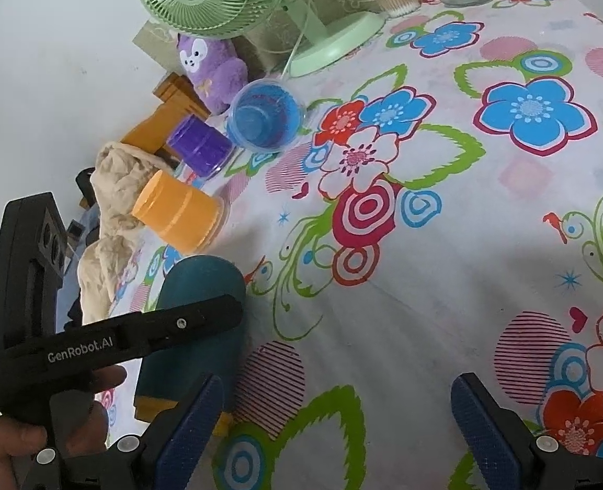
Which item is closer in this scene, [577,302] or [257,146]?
[577,302]

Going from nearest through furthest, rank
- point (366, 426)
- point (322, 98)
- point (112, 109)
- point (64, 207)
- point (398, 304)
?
point (366, 426) → point (398, 304) → point (322, 98) → point (112, 109) → point (64, 207)

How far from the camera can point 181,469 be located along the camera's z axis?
6.9 cm

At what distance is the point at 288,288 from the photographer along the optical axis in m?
0.204

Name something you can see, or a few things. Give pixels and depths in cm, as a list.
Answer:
- purple plush (214, 68): 53.5 cm

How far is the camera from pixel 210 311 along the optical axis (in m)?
0.168

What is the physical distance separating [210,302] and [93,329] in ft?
0.224

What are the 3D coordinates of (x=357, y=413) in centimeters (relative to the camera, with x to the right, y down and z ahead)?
(2.4, 7.6, 13.0)

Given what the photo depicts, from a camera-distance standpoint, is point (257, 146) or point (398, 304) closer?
point (398, 304)

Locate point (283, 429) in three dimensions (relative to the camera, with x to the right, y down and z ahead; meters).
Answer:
(-0.012, 0.097, 0.150)

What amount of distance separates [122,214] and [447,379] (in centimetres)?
91.1

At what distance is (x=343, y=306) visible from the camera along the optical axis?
0.553 ft

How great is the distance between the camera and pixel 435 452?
3.89 inches

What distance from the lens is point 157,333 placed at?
0.138 meters

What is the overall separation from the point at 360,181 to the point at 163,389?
179 millimetres

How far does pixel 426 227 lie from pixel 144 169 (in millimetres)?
898

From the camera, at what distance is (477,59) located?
0.213m

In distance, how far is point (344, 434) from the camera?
12.8cm
